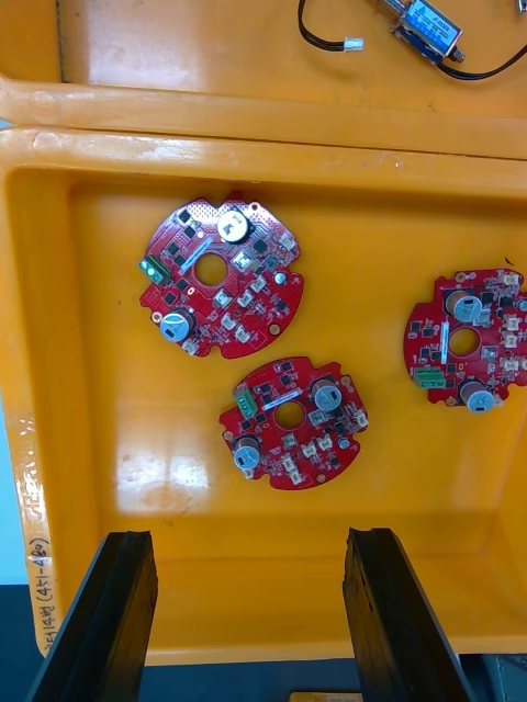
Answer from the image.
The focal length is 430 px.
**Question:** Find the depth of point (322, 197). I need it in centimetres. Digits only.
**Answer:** 23.6

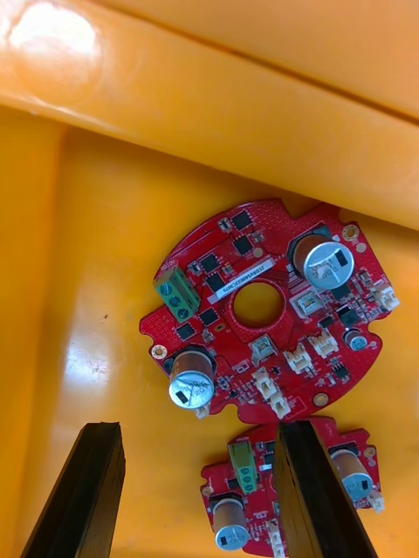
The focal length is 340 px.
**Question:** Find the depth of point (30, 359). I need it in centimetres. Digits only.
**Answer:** 13.1

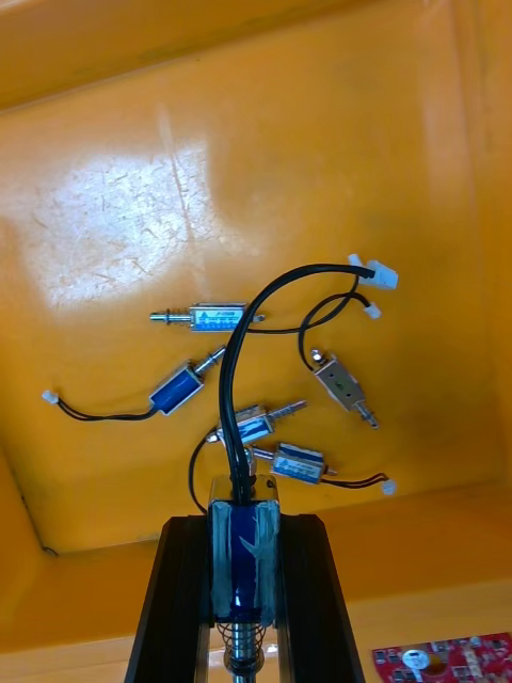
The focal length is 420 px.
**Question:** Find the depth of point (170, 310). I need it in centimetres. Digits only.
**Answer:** 23.8

